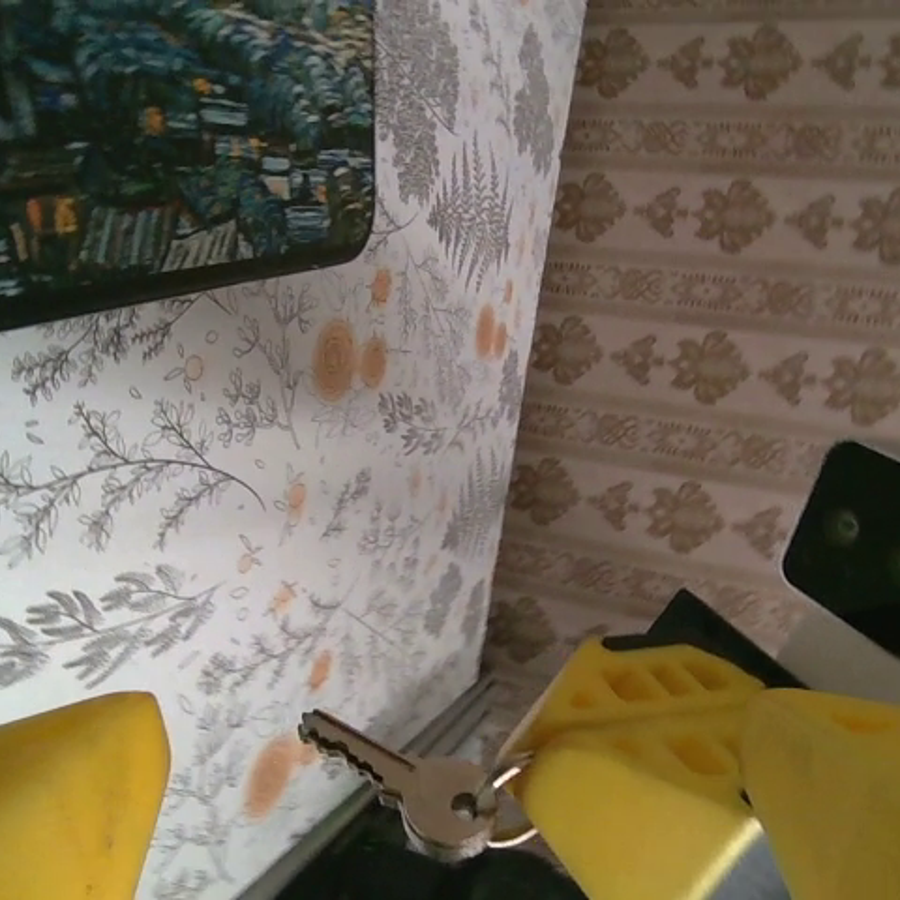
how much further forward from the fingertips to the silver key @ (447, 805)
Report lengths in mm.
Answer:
17 mm
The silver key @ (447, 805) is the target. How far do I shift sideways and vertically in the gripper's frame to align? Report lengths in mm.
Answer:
5 mm left and 38 mm down
